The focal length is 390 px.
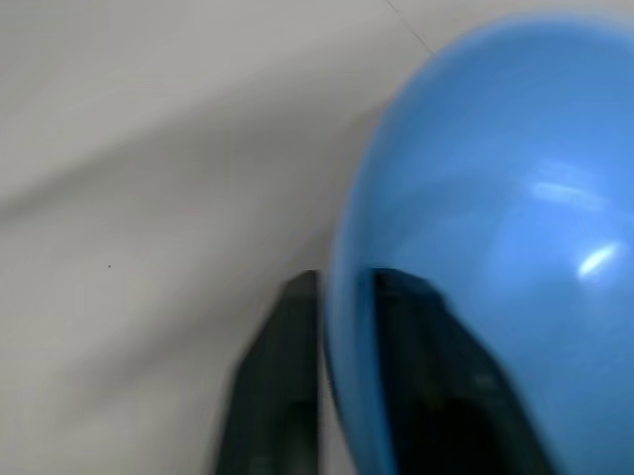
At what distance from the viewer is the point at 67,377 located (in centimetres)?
10.4

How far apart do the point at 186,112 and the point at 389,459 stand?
0.118 meters

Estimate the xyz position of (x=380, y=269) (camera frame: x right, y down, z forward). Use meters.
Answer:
(0.015, 0.007, 0.085)

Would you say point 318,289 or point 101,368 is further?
point 101,368

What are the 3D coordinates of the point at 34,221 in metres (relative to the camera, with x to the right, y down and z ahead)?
(-0.080, -0.005, 0.112)

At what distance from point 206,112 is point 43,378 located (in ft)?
0.305

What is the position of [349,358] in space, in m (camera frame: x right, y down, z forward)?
(0.007, 0.023, 0.075)

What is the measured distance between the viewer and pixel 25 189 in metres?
0.113

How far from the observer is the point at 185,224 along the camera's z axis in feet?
0.403

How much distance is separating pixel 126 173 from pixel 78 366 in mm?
58

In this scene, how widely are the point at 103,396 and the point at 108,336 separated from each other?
0.61 inches

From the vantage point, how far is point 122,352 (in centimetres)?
10.8

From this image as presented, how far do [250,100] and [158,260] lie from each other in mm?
64

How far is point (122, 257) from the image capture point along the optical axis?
116 millimetres

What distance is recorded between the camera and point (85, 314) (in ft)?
0.357

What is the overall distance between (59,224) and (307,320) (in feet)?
0.286

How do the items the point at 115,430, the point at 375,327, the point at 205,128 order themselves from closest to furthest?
the point at 375,327 → the point at 115,430 → the point at 205,128

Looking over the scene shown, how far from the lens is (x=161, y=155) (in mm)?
127

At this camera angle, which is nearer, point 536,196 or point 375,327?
point 375,327

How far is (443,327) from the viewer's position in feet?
0.222

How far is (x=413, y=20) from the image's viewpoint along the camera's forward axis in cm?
15.8

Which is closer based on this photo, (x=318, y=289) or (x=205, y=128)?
(x=318, y=289)

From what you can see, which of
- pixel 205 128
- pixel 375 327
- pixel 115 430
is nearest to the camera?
pixel 375 327
